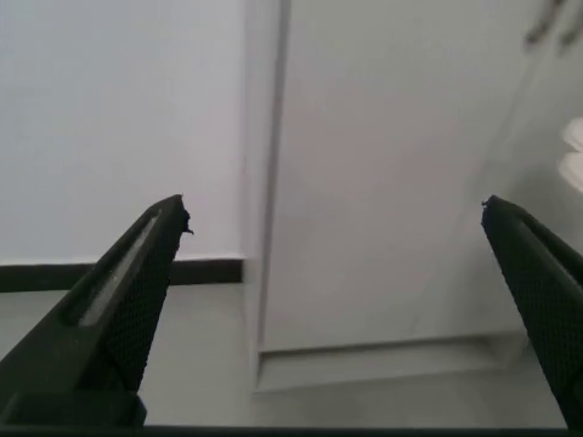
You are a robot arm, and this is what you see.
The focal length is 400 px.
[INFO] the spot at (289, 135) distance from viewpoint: 33.9 cm
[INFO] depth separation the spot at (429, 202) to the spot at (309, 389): 22.9 cm
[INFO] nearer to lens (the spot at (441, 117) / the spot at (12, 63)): the spot at (441, 117)
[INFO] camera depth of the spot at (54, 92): 51.5 cm
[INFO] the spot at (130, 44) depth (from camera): 49.6 cm
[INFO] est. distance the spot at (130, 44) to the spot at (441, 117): 38.3 cm
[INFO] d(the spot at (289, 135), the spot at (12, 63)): 38.6 cm
